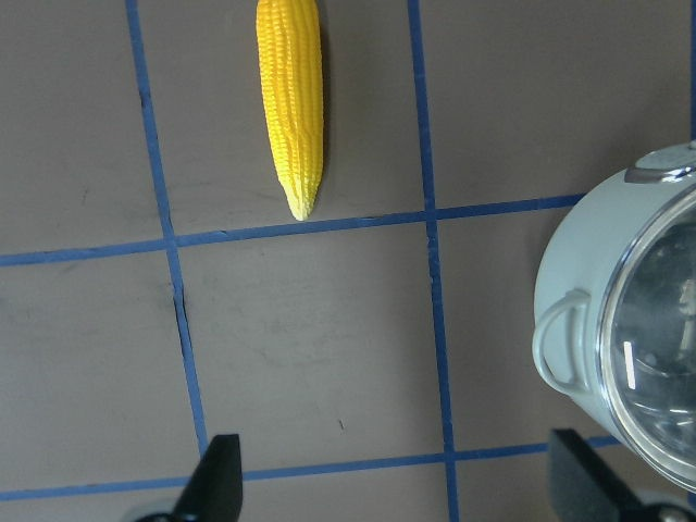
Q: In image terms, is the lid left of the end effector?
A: Nope
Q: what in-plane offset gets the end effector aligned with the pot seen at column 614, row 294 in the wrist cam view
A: 16 centimetres to the right, 2 centimetres up
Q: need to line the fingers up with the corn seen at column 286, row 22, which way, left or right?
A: Left
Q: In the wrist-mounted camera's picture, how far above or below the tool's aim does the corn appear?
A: 22 centimetres up
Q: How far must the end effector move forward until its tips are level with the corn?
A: 25 centimetres
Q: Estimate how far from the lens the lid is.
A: 43 centimetres
